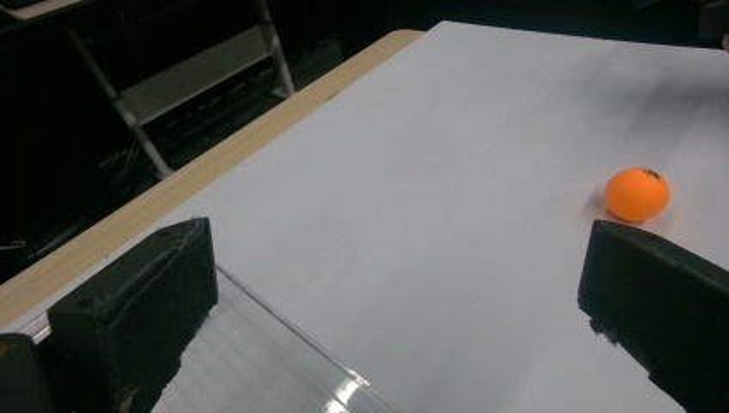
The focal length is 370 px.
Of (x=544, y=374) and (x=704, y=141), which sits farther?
(x=704, y=141)

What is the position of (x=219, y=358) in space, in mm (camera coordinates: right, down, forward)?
(-103, 108, 264)

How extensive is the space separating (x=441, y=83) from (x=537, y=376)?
37.6 centimetres

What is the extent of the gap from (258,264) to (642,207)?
30.1 cm

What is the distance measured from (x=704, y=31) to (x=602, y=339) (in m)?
0.241

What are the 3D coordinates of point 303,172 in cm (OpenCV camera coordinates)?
(-6.6, -3.6, 40.3)

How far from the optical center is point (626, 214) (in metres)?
0.276

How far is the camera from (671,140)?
1.142ft

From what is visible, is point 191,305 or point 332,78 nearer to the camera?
point 191,305

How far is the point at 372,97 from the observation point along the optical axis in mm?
494

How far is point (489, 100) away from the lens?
1.461ft

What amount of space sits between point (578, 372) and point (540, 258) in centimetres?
8.4

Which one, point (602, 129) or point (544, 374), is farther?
point (602, 129)

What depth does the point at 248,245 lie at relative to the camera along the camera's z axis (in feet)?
1.117

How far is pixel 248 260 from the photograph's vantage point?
12.88 inches

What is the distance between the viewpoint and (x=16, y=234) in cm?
118.5

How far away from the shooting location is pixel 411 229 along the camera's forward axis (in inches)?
12.72
